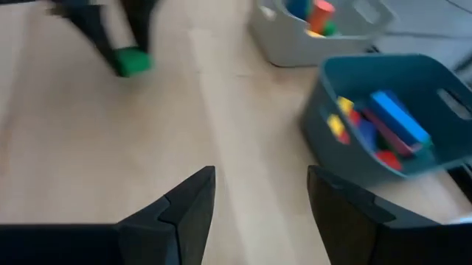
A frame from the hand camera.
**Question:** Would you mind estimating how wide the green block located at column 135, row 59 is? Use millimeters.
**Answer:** About 30 mm.

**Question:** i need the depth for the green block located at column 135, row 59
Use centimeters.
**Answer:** Roughly 25 cm from the viewpoint.

